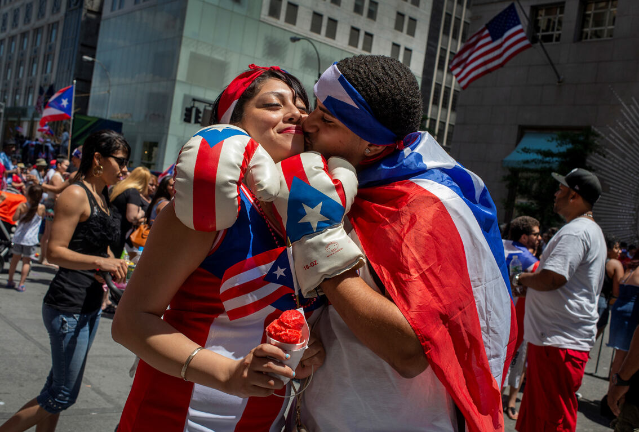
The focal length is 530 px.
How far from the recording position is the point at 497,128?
832 inches

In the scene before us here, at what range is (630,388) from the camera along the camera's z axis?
9.60ft

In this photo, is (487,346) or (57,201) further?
(57,201)

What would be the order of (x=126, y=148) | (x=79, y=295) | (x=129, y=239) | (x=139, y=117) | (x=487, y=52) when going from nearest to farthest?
(x=79, y=295)
(x=126, y=148)
(x=129, y=239)
(x=487, y=52)
(x=139, y=117)

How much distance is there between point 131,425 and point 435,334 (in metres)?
0.96

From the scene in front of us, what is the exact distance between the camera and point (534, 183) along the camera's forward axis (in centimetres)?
1800

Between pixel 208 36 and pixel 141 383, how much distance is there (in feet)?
98.6

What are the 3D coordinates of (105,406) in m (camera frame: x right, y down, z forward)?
(-1.69, 1.50, 4.13)

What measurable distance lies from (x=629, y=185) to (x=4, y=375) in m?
12.4

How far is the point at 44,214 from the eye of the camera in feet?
28.7

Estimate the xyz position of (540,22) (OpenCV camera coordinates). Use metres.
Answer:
(8.44, -7.39, 20.05)

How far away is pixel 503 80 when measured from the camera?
21.0 metres

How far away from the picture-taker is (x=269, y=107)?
1660mm

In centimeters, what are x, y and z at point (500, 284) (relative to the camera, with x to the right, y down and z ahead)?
(54, 20, 157)

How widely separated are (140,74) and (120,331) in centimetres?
3353

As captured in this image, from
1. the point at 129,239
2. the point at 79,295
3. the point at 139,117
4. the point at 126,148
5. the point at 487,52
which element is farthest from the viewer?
the point at 139,117

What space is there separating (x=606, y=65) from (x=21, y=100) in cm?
6355

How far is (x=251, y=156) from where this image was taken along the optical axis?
1.37 m

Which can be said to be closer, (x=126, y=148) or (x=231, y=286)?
(x=231, y=286)

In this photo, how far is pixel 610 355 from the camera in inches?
364

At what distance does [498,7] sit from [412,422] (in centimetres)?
2215

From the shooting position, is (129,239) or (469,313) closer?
(469,313)

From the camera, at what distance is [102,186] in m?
3.60
